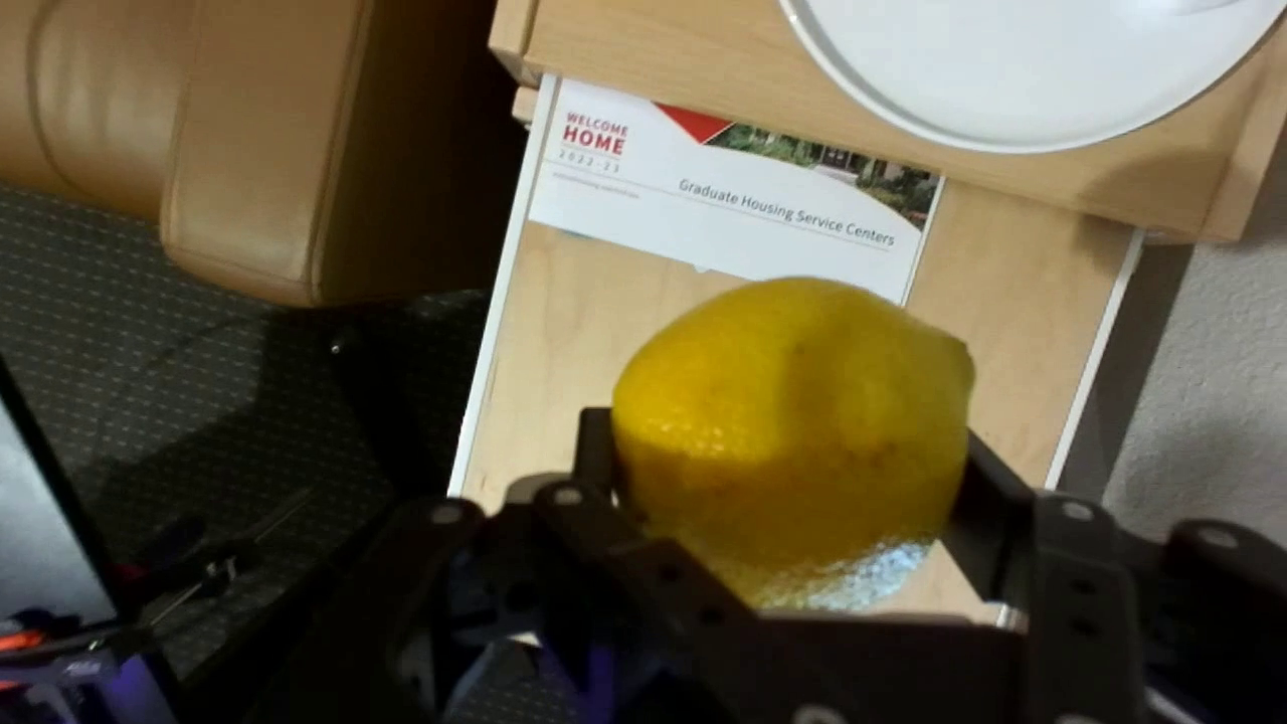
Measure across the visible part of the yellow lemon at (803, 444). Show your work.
Physical size ≈ 6.7 cm
Opposite edges: (634, 355), (946, 520)
Size in pixels = √((946 − 634)² + (520 − 355)²) = 353 px
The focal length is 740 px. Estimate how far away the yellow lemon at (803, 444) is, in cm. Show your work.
Distance from the camera = focal length × physical size ÷ size in pixels = 740 × 6.7 ÷ 353 = 14.0 cm
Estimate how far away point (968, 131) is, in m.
0.373
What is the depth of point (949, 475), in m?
0.138
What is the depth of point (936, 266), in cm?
42.7
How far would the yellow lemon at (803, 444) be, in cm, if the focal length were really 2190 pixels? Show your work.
Distance from the camera = focal length × physical size ÷ size in pixels = 2190 × 6.7 ÷ 353 = 41.6 cm
